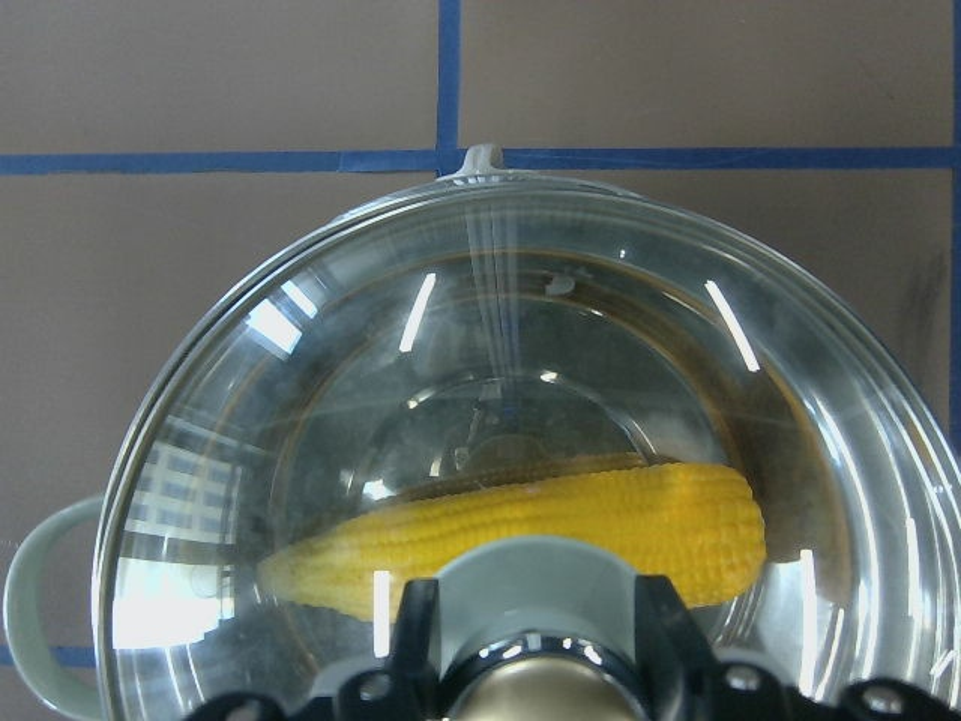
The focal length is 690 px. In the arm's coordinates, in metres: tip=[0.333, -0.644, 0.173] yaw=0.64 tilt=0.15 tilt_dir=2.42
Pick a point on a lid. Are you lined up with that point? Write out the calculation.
Lid: pixel (475, 331)
Spot straight below the gripper: (536, 616)
Error right in the image: about -0.017 m
Error up in the image: about 0.075 m
Image right, in the arm's axes = (cos(yaw), sin(yaw)) = (cos(0.64), sin(0.64)) = (0.802, 0.597)
Image up, in the arm's axes = (-sin(yaw), cos(yaw)) = (-0.597, 0.802)
Move = error right * image right + error up * image up = -0.017 * (0.802, 0.597) + 0.075 * (-0.597, 0.802) = (-0.058, 0.050) m
Goal = tip + move = (0.333, -0.644) + (-0.058, 0.050) = (0.275, -0.594) m
Distance to move = sqrt((-0.058)^2 + 0.050^2) = 0.077 m
Lined up (within 0.02 m)? 0.077 >= 0.02, so no
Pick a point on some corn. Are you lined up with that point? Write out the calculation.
Corn: pixel (682, 521)
Spot straight below the gripper: (536, 616)
Error right in the image: about 0.052 m
Error up in the image: about 0.008 m
Image right, in the arm's axes = (cos(yaw), sin(yaw)) = (cos(0.64), sin(0.64)) = (0.802, 0.597)
Image up, in the arm's axes = (-sin(yaw), cos(yaw)) = (-0.597, 0.802)
Move = error right * image right + error up * image up = 0.052 * (0.802, 0.597) + 0.008 * (-0.597, 0.802) = (0.037, 0.037) m
Goal = tip + move = (0.333, -0.644) + (0.037, 0.037) = (0.370, -0.607) m
Distance to move = sqrt(0.037^2 + 0.037^2) = 0.052 m
Lined up (within 0.02 m)? 0.052 >= 0.02, so no
